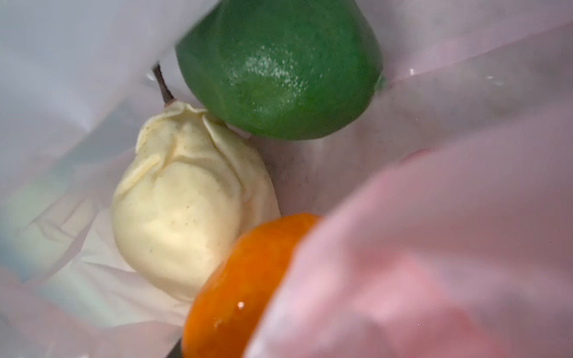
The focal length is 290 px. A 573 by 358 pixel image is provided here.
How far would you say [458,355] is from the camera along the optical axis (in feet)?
0.28

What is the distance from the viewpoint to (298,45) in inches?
3.80

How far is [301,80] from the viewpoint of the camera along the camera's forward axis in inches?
3.92

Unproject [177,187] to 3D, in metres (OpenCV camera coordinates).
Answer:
(-0.040, 0.003, 0.109)

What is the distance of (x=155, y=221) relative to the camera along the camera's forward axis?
0.358ft

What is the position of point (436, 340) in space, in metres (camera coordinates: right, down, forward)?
(0.044, 0.044, 0.086)

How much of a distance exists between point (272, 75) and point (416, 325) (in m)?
0.09

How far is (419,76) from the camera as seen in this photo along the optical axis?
0.392 ft

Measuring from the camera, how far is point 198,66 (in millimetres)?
109

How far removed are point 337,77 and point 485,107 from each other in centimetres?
6.0

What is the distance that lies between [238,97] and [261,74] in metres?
0.01

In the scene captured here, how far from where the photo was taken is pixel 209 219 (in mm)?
108

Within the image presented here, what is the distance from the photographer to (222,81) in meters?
0.10

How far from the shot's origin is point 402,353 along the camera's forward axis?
7.7 cm

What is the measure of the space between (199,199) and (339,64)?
2.64 inches

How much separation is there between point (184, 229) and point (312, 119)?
6.0 cm

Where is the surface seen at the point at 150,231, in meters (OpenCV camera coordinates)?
(-0.050, 0.018, 0.110)

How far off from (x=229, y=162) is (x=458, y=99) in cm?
9.4
